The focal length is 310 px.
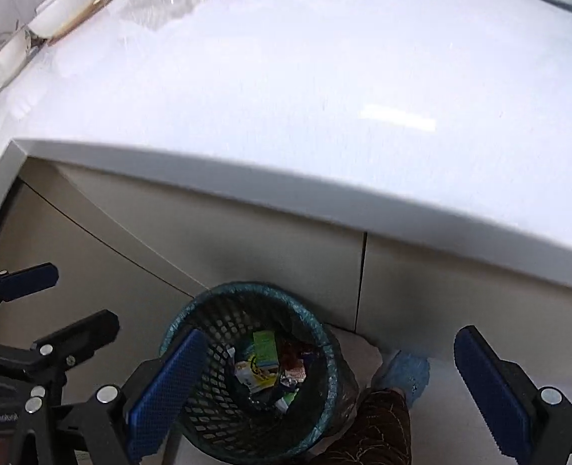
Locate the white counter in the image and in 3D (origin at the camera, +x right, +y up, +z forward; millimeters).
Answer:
[325, 93], at (19, 72, 148)

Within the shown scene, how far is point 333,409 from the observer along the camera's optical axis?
14.00 inches

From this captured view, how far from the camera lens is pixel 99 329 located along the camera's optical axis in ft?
0.43

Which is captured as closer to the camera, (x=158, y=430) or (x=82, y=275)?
(x=158, y=430)

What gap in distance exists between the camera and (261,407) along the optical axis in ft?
1.88

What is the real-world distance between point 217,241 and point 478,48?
0.32 meters

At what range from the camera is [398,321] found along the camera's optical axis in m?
0.41

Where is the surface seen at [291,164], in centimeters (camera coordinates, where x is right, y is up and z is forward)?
(0.2, 2.9, 13.1)

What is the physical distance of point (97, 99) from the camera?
0.20 m

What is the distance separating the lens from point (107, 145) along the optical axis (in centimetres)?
17.2

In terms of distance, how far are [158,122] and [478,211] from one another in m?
0.17

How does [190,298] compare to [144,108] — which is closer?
[144,108]

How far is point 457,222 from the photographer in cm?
11.2

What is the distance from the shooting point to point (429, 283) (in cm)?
23.2

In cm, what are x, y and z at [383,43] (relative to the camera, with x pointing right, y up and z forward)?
(5.7, 12.2, 16.3)

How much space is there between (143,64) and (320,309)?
454mm

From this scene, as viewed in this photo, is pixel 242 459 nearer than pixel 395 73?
No

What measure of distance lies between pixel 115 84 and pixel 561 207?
12.23 inches
